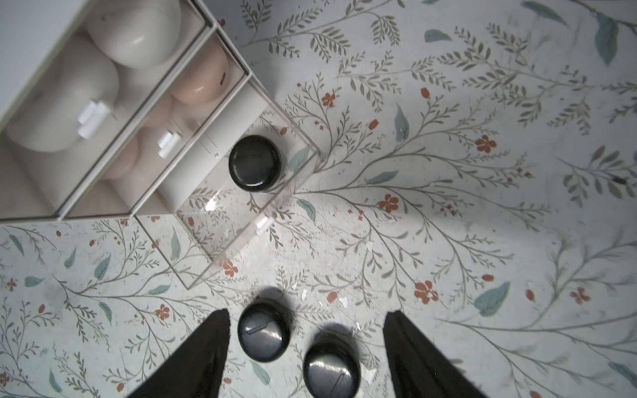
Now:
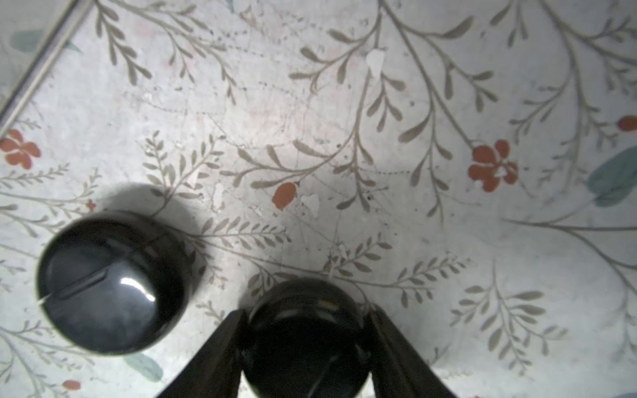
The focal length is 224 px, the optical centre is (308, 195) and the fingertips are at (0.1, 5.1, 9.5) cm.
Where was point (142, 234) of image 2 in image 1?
[277, 310]
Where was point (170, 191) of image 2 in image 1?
[284, 290]
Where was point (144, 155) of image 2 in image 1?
[276, 275]
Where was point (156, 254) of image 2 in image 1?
[282, 318]
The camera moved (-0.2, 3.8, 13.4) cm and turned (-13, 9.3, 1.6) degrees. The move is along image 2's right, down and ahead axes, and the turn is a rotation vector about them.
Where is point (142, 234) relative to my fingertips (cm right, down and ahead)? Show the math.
Match in image 1: (277, 310)
Lens distortion: small
Corrected for the turn = (277, 310) rotated by (13, -9.3, -1.6) degrees = (245, 255)
Shift in x = 245 − 142 = 103 px
Pixels from centre = 245 − 308 = -63 px
Depth = (focal length × move right − pixels from centre × move ahead) / shift = (224 × (-0.2) − (-63) × 13.4) / 103 = (-44.8 − (-844.2)) / 103 = 799.4 / 103 = 7.8 cm
Right of the camera = (x − centre x) × depth / focal length = (142 − 308) × 7.8 / 224 = -5.8 cm
Down from the camera = (y − centre y) × depth / focal length = (234 − 195) × 7.8 / 224 = 1.4 cm
Offset = (right, down, depth) − fingertips = (-5.8, 1.4, 7.8) − (0.1, 5.1, 9.5) = (-5.9, -3.7, -1.7) cm
Is that point where the fingertips would close? no
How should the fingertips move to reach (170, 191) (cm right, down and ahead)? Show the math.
Match in image 1: (284, 290)
Lens distortion: small
Corrected for the turn = (284, 290) rotated by (13, -9.3, -1.6) degrees = (251, 237)
Shift in x = 251 − 170 = 81 px
Pixels from centre = 251 − 308 = -57 px
Depth = (focal length × move right − pixels from centre × move ahead) / shift = (224 × (-0.2) − (-57) × 13.4) / 81 = (-44.8 − (-763.8)) / 81 = 719 / 81 = 8.9 cm
Right of the camera = (x − centre x) × depth / focal length = (170 − 308) × 8.9 / 224 = -5.5 cm
Down from the camera = (y − centre y) × depth / focal length = (191 − 195) × 8.9 / 224 = -0.2 cm
Offset = (right, down, depth) − fingertips = (-5.5, -0.2, 8.9) − (0.1, 5.1, 9.5) = (-5.6, -5.3, -0.6) cm
Is that point where the fingertips would close? no
